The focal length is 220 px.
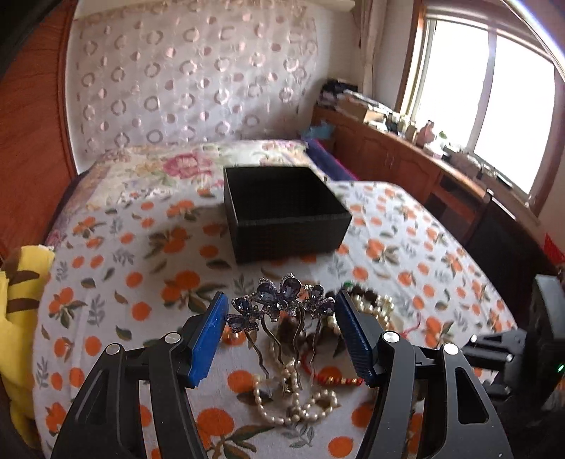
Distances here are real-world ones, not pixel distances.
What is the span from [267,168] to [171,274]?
187mm

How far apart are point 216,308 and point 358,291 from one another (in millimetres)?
142

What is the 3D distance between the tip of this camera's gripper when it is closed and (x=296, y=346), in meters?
0.06

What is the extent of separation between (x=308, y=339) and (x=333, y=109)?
2.17m

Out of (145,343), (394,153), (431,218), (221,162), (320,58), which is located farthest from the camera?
(320,58)

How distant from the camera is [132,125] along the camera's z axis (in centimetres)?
137.5

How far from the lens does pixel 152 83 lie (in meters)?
1.22

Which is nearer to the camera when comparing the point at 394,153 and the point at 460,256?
the point at 460,256

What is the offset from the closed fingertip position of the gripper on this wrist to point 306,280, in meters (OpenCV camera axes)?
(0.026, 0.008, 0.096)

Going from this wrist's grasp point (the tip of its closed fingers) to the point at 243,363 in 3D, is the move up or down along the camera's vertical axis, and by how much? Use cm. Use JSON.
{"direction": "down", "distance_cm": 6.4}

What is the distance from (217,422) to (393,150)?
1643mm

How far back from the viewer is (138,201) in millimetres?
285

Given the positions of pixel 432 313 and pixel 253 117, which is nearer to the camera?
pixel 432 313

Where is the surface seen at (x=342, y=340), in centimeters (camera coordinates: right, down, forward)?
(5.5, 9.2, 18.0)

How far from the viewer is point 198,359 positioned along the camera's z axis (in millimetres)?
70

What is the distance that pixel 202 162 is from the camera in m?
1.01

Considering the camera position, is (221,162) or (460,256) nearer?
(460,256)

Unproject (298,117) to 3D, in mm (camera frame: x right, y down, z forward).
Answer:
(170, -1265, 1972)

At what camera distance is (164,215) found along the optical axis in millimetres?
270

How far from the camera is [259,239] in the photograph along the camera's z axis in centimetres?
21.1

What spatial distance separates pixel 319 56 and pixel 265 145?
1.36 metres

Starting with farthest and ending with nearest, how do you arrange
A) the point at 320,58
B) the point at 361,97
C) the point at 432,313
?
the point at 320,58, the point at 361,97, the point at 432,313

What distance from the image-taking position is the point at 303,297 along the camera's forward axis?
11.8 cm

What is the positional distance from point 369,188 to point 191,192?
347 mm

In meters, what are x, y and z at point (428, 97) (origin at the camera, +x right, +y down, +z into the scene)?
(1.294, -1.267, 1.278)

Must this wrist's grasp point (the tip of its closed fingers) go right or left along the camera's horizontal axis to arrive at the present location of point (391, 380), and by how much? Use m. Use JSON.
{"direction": "right", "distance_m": 0.035}

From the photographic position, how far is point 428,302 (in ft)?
0.73
